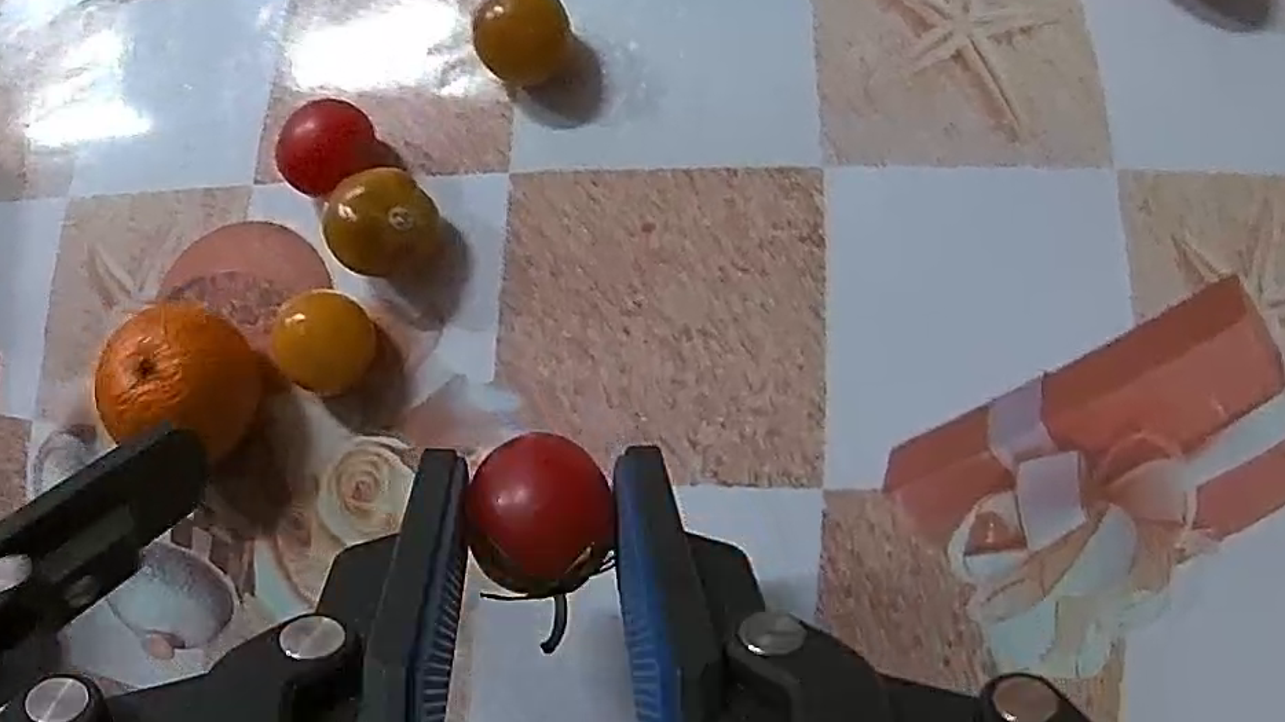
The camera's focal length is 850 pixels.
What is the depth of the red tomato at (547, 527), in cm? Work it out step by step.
Physical size ≈ 2.3 cm
Edge pixels: (487, 454), (589, 578)
Apparent size = sqrt((589 - 487)^2 + (578 - 454)^2) = 161 px
Distance from the camera = focal length * physical size / apparent size = 850 * 2.3 / 161 = 12.1 cm
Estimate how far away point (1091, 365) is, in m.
0.140
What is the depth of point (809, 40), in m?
0.172
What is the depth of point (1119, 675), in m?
0.122
